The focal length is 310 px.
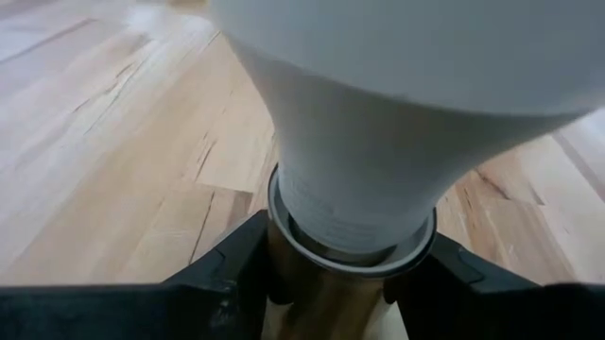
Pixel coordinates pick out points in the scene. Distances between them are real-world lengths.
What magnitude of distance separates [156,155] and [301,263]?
0.398 feet

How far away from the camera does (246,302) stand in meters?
0.066

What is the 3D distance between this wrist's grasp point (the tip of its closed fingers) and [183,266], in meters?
0.061

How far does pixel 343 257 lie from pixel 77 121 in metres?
0.176

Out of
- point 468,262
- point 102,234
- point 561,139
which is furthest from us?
point 561,139

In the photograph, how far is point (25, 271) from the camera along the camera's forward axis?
0.112 metres

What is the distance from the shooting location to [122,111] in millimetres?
178

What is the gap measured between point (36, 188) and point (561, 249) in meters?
0.250

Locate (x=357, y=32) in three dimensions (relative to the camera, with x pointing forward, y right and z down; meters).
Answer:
(0.038, 0.007, -0.017)

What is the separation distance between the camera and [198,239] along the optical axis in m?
0.128

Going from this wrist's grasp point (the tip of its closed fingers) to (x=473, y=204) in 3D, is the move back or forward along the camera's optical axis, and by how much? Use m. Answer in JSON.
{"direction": "forward", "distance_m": 0.052}

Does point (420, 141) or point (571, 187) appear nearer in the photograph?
point (420, 141)

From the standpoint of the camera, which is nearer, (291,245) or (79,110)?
(291,245)

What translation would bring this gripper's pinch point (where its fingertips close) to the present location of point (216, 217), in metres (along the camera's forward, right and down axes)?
(0.027, -0.050, 0.001)

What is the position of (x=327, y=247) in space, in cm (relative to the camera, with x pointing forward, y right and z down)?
(6.8, 0.5, 1.7)

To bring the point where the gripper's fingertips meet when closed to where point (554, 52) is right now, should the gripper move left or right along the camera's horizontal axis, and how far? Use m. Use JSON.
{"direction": "right", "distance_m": 0.019}

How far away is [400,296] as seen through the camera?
88mm

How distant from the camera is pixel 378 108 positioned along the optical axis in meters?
0.039

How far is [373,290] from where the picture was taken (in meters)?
0.071

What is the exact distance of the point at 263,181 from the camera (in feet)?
0.501

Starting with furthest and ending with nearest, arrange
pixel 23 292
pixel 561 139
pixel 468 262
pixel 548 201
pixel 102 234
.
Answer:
pixel 561 139 → pixel 548 201 → pixel 102 234 → pixel 468 262 → pixel 23 292

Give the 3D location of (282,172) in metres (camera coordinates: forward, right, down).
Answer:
(0.066, -0.005, 0.000)

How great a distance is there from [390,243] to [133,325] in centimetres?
5.1

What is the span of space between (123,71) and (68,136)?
0.066 m

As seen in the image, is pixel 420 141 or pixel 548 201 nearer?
pixel 420 141

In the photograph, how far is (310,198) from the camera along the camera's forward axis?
6.1 cm

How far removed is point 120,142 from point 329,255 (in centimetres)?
14.5
